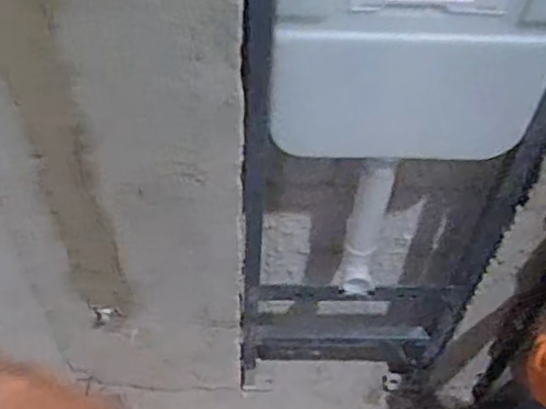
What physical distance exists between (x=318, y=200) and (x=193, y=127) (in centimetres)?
42.0

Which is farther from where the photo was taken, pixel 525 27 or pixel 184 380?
pixel 184 380

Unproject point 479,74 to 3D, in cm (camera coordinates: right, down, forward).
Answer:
(31.7, -19.8, 100.7)

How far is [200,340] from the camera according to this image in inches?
53.59

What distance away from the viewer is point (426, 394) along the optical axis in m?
1.575

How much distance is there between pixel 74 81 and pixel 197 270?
461 mm

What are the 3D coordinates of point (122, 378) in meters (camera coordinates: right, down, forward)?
(-0.321, 0.374, 1.357)

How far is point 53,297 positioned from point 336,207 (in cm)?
58.1

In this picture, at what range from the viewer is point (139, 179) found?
0.990 m

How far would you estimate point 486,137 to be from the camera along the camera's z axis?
1.076 metres

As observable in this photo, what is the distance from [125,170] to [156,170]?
0.048 metres

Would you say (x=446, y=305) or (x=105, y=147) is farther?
(x=446, y=305)

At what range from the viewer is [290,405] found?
4.986ft

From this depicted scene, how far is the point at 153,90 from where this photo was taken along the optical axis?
87.2 cm

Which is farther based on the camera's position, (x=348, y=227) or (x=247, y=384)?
(x=247, y=384)

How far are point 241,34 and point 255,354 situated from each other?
2.850 ft

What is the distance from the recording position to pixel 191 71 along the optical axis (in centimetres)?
84.4

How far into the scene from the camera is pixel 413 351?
4.956 ft

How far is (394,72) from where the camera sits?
1.104 metres

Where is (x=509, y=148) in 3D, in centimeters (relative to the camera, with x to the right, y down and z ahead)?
(38.3, -9.0, 105.7)

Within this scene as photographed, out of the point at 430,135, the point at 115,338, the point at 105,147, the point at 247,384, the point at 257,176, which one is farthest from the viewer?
the point at 247,384

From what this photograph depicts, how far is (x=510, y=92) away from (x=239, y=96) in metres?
0.417

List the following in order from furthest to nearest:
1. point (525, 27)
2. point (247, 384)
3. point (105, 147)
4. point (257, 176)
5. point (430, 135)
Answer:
point (247, 384) → point (430, 135) → point (257, 176) → point (105, 147) → point (525, 27)
